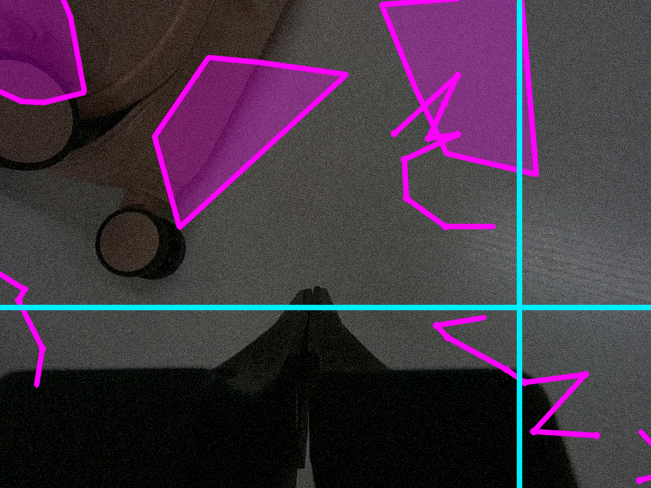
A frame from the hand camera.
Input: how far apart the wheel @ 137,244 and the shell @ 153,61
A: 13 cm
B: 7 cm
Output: A
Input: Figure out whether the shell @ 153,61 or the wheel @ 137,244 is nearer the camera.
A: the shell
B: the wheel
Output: A
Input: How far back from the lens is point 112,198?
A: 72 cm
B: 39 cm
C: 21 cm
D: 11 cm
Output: B
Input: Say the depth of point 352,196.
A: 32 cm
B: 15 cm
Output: A
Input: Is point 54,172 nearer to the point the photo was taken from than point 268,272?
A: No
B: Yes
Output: B
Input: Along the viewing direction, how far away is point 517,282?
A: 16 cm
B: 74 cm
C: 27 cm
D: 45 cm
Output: C
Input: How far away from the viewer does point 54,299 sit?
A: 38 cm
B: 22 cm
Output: A
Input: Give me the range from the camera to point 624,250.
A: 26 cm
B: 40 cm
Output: A
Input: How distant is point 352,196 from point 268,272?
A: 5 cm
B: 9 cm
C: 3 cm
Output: B
